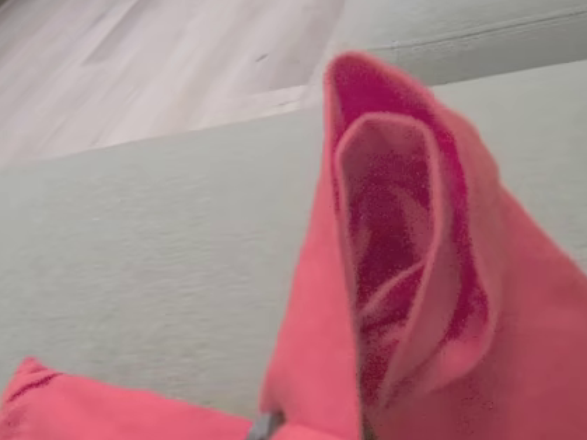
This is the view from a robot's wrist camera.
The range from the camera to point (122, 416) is 25.0 cm.
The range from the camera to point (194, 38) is 172.2 cm.
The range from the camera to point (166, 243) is 37.3 cm.
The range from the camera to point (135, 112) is 153.3 cm.
